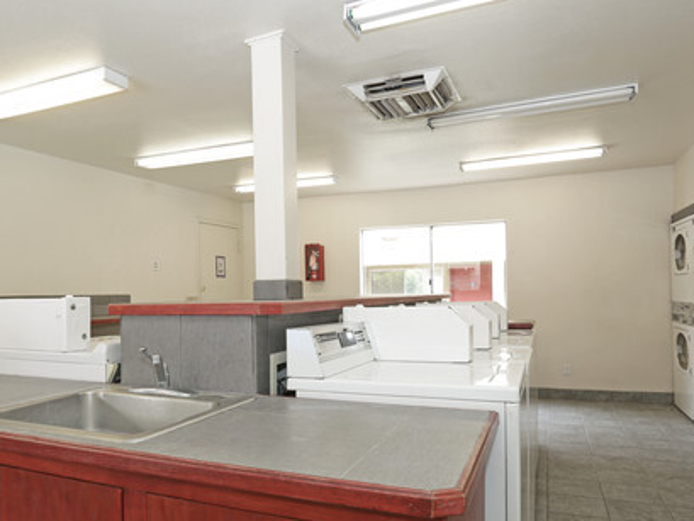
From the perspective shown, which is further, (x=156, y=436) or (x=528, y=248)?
(x=528, y=248)

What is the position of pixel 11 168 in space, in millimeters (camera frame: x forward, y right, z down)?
(4436, -3007, -815)

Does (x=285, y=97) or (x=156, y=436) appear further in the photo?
(x=285, y=97)

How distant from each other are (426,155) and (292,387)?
3922 mm

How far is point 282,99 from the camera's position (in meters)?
2.77

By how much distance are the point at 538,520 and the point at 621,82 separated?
283cm

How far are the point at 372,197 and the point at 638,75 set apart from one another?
4.12 metres

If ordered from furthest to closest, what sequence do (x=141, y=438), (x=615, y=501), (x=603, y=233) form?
(x=603, y=233) → (x=615, y=501) → (x=141, y=438)

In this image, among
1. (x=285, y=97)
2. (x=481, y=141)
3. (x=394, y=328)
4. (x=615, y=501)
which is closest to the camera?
(x=394, y=328)

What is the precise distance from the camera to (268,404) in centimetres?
179

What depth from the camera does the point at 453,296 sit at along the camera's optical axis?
278 inches

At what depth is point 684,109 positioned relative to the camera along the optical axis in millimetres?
4244

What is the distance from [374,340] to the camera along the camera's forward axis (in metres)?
2.39

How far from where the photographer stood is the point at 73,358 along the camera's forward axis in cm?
232

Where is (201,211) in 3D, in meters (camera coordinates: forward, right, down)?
(6.95, -2.01, -0.66)

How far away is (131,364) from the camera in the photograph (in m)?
2.22

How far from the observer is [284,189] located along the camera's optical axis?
2.81 metres

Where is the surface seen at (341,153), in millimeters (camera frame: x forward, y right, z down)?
(5187, -70, -1050)

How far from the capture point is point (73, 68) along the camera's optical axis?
3028 millimetres

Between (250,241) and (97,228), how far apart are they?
9.39 ft

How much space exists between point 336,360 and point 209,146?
3.34 m

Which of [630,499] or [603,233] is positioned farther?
[603,233]

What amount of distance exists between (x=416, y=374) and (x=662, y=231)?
5.41 meters
